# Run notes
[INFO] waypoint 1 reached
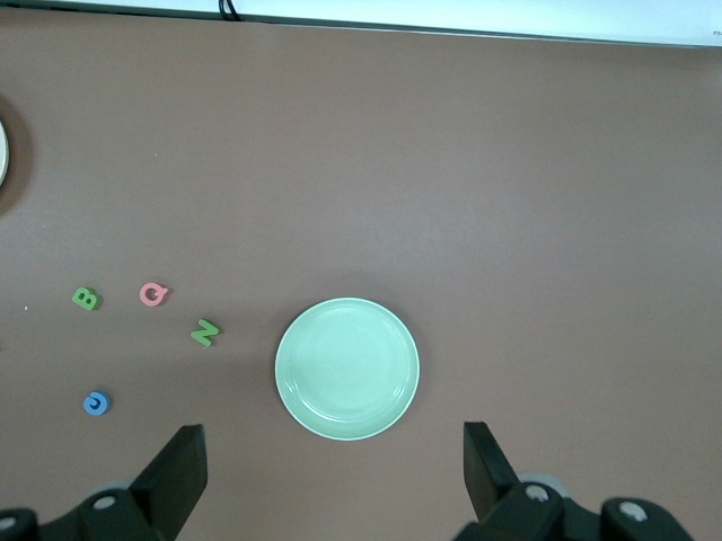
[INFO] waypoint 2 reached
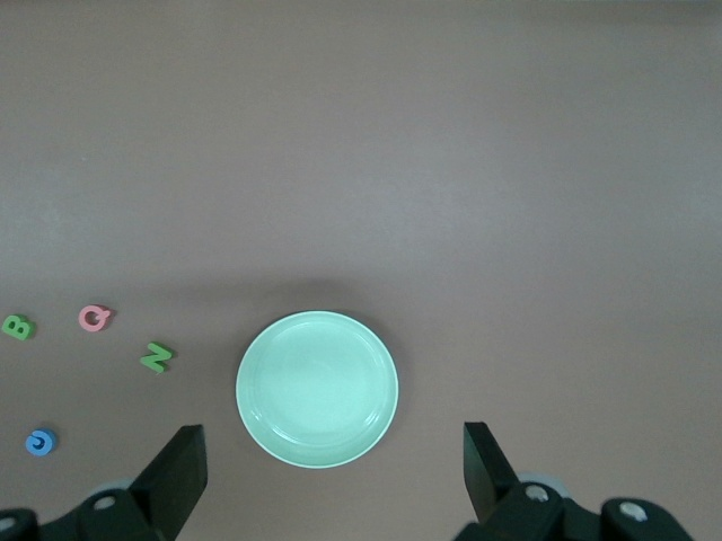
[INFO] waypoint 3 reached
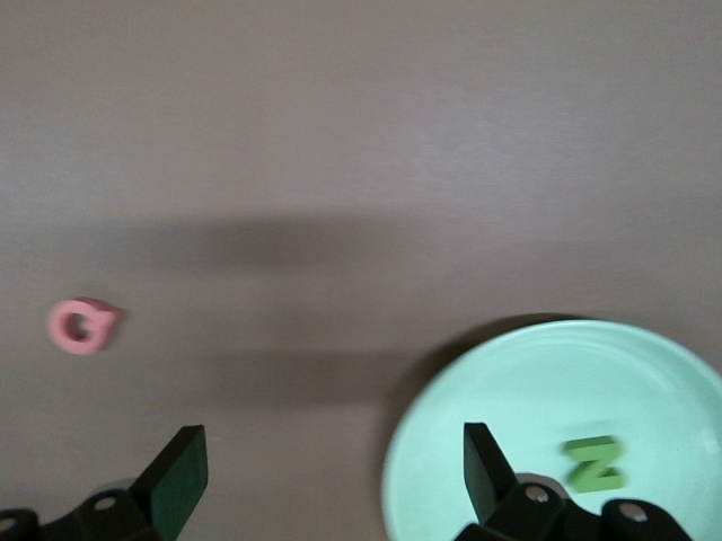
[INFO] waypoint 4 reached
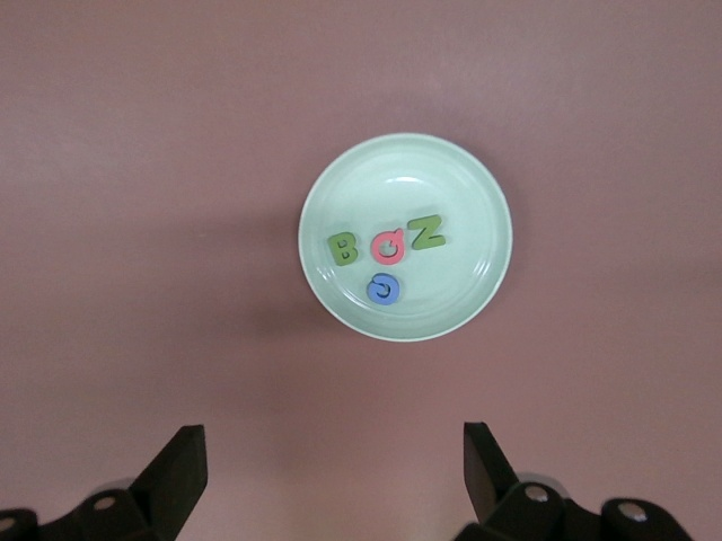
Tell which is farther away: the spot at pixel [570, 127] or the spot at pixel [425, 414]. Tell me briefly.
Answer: Farther: the spot at pixel [425, 414]
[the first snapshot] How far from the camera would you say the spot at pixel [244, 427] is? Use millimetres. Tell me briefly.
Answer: It's 620 millimeters away.
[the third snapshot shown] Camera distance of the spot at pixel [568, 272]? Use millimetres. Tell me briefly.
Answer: 242 millimeters from the camera.
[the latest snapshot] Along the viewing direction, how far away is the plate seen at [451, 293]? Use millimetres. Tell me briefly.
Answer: Looks like 433 millimeters.
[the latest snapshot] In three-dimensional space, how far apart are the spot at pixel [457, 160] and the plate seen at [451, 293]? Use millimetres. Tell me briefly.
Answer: Estimated: 129 millimeters.
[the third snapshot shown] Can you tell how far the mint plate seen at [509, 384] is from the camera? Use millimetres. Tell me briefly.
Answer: Roughly 248 millimeters from the viewpoint.
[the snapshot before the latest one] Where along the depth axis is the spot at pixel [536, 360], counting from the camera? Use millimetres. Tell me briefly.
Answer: Somewhere near 245 millimeters.
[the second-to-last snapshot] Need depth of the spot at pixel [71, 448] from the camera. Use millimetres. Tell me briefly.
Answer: That's 272 millimeters.
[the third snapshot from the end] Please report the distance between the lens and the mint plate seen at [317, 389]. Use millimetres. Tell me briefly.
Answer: 554 millimeters from the camera.
